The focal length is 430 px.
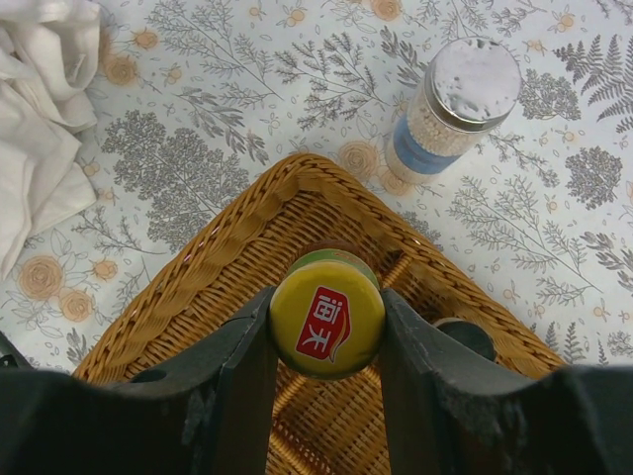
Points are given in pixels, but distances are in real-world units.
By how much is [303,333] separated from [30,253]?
36.9cm

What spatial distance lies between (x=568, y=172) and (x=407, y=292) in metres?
0.199

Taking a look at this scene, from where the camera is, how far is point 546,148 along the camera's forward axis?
0.408 m

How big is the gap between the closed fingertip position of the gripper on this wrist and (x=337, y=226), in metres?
0.238

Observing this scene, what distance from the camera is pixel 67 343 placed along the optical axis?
378mm

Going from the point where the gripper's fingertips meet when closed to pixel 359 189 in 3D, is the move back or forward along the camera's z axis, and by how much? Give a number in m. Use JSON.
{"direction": "forward", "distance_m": 0.184}

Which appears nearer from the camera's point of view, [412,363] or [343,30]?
[412,363]

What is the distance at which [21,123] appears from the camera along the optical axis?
14.28 inches

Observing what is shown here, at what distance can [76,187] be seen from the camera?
39.1 cm

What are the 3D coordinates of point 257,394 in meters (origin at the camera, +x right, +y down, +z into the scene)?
(-0.013, 0.036, 0.098)

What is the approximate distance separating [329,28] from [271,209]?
0.195 m

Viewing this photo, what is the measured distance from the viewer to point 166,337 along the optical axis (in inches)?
14.61

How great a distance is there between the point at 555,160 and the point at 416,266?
0.191m

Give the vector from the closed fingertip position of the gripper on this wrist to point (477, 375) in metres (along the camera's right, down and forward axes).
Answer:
(0.023, 0.003, -0.078)

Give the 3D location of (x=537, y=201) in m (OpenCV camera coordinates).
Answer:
(0.212, -0.034, 0.401)

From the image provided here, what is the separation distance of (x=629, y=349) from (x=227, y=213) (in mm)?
384

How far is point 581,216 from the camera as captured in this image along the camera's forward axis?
1.312ft

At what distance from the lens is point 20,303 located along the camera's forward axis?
0.381 m

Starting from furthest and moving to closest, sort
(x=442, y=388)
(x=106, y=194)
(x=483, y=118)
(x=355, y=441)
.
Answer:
(x=106, y=194)
(x=355, y=441)
(x=483, y=118)
(x=442, y=388)

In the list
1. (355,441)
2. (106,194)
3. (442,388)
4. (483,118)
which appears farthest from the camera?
(106,194)

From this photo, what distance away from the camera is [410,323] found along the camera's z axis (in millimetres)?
104

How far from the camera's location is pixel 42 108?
0.373 m

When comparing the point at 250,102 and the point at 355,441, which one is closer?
the point at 355,441

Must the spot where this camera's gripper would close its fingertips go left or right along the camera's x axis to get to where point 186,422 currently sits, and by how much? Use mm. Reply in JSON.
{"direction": "left", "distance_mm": 21}

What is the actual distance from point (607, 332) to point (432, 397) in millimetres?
418

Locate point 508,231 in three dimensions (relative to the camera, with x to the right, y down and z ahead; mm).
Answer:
(182, -6, 397)

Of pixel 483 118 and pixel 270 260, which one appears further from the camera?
pixel 270 260
